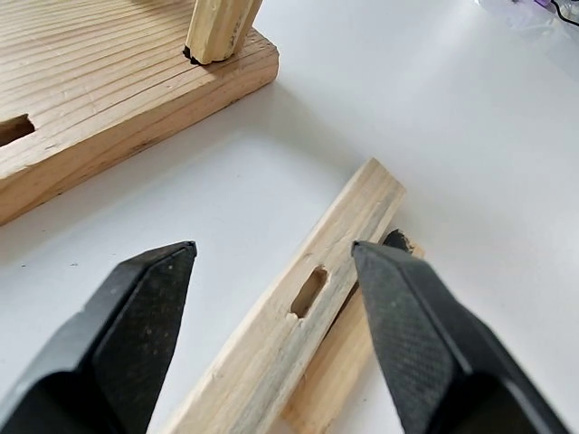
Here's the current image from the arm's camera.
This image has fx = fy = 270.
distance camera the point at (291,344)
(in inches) 4.9 inches
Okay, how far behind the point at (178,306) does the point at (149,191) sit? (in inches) 2.8 inches
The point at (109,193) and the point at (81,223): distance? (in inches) 0.8 inches
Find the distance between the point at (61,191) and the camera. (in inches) 5.6 inches
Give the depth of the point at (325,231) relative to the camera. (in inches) 6.2 inches
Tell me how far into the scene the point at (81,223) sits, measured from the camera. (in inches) 5.6 inches
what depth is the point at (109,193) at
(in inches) 6.0 inches
